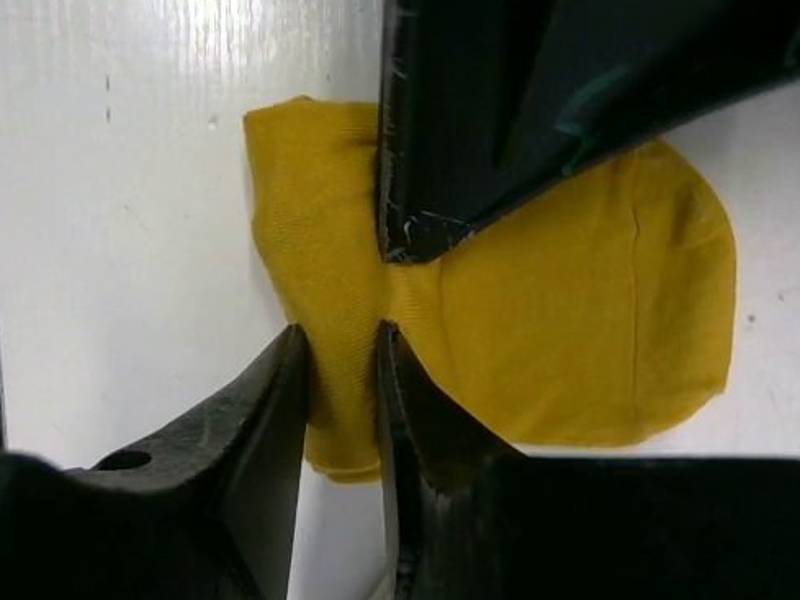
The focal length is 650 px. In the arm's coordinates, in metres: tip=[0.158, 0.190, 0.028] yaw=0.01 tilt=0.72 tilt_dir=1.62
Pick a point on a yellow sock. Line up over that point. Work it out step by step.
Yellow sock: pixel (566, 298)
Where the gripper would land: (341, 342)
Gap right in the image ≈ 0.056 m
Gap up in the image ≈ 0.007 m
Image right, in the arm's axes = (cos(yaw), sin(yaw)) = (cos(0.01), sin(0.01)) = (1.000, 0.010)
Image up, in the arm's axes = (-sin(yaw), cos(yaw)) = (-0.010, 1.000)
Move = gap right × image right + gap up × image up = 0.056 × (1.000, 0.010) + 0.007 × (-0.010, 1.000) = (0.056, 0.008) m
Goal = tip + move = (0.158, 0.190) + (0.056, 0.008) = (0.214, 0.198) m
Length of the move = √(0.056² + 0.008²) = 0.057 m
Lined up before moving (within 0.02 m)? 0.057 ≥ 0.02, so no
